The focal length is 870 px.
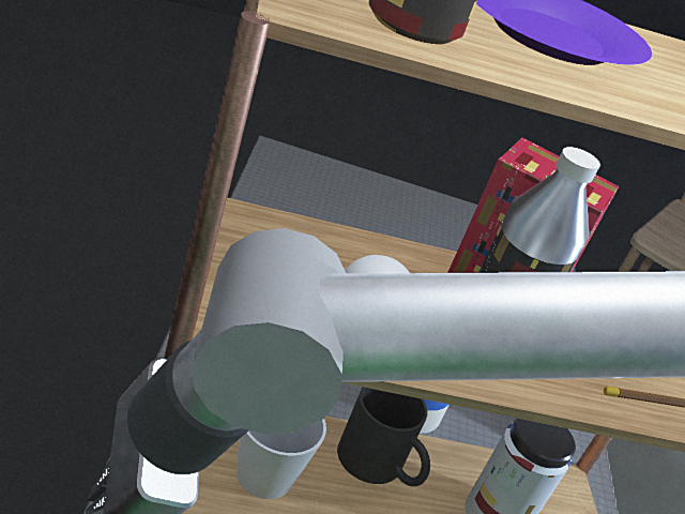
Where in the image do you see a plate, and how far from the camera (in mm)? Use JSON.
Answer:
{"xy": [568, 31], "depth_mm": 655}

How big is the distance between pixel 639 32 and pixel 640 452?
110.7cm

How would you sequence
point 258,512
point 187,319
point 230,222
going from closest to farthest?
point 187,319 < point 230,222 < point 258,512

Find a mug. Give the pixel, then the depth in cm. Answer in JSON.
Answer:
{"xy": [381, 443], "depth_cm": 91.0}

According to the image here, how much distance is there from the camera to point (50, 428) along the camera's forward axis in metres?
1.882

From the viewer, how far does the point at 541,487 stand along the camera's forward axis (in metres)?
0.871

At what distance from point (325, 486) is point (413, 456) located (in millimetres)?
123

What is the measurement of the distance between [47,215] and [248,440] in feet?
5.943

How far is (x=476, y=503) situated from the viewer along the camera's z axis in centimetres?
92.3

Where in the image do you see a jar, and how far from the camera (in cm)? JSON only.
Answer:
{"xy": [522, 469], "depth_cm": 86.3}

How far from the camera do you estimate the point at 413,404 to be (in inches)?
37.67

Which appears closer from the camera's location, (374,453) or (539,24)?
(539,24)

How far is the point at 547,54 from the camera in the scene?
0.605 metres

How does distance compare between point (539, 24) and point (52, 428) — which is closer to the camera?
point (539, 24)

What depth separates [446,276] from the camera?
1.622 ft

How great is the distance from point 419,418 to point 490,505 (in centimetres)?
11.8

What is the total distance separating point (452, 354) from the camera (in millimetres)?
476

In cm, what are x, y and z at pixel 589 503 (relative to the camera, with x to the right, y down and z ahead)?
(28.9, 28.9, 101.5)

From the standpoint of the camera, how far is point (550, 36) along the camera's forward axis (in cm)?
63.2

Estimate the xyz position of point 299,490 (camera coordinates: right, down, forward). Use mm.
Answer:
(-46, 246, 910)
